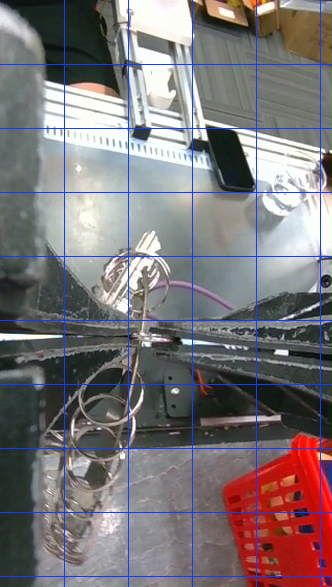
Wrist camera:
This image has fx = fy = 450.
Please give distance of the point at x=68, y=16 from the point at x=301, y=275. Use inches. 27.5
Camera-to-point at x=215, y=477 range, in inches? 22.8
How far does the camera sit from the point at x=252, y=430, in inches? 25.0
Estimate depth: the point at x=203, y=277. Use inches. 28.7
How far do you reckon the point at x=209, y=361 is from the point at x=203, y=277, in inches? 23.3
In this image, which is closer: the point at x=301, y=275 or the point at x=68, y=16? point at x=301, y=275
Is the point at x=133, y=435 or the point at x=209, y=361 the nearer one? point at x=209, y=361
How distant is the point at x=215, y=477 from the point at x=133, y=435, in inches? 5.6
